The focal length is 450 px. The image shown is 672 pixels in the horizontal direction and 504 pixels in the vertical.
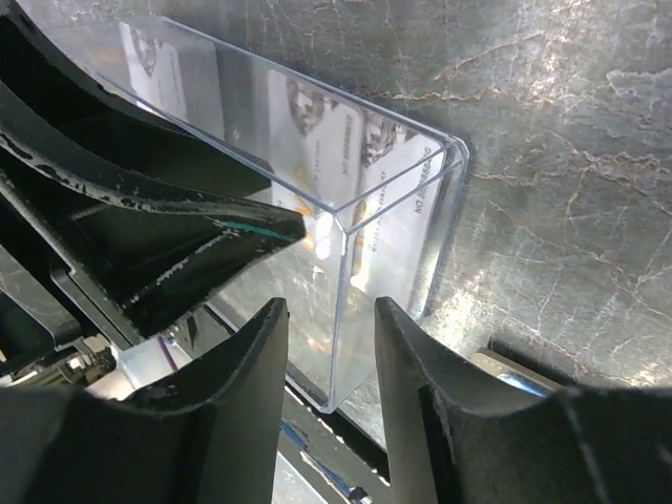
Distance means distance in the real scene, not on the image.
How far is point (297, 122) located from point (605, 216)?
0.129 metres

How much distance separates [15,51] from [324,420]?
0.939ft

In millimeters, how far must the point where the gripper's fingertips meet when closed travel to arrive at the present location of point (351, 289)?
85

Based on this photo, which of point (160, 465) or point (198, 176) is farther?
point (198, 176)

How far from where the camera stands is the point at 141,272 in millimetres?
167

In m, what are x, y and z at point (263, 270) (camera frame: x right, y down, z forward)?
(-0.047, 0.012, 0.295)

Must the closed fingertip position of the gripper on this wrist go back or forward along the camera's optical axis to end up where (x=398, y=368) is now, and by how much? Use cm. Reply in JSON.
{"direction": "back", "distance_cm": 5.9}

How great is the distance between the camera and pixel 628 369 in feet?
0.475

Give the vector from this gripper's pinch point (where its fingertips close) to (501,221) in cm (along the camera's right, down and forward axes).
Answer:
(5.7, -2.8, 0.4)

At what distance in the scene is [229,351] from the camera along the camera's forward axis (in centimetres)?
9.7

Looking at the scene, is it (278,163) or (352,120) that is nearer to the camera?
(352,120)

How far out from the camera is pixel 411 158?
0.547 feet

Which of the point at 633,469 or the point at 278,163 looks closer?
the point at 633,469

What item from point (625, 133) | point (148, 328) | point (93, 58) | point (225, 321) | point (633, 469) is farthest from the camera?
point (225, 321)

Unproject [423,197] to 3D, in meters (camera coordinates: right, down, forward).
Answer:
(0.033, -0.020, 0.172)

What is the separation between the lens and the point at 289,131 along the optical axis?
0.211 metres

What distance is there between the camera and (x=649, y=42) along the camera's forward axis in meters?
0.104

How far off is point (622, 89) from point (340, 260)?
13.5 cm

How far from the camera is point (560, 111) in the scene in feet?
0.409

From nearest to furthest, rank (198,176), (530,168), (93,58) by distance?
(530,168)
(198,176)
(93,58)

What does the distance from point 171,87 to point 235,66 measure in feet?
0.112

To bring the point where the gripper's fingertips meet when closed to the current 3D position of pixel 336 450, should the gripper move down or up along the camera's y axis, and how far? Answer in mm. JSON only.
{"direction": "down", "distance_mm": 132}

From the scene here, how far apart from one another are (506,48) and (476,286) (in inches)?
3.34

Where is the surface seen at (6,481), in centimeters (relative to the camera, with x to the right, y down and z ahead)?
(-2.2, 1.5, 3.0)

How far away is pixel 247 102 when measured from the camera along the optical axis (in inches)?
8.77

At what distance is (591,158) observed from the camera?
4.89 inches

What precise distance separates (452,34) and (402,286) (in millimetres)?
106
